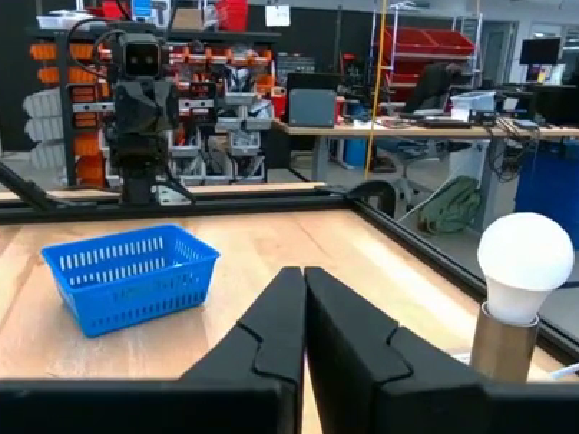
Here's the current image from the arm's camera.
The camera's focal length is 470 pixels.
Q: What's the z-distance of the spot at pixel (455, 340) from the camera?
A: 45 centimeters
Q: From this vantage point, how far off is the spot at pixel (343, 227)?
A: 73 centimeters
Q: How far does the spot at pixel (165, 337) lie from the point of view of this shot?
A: 43 centimeters
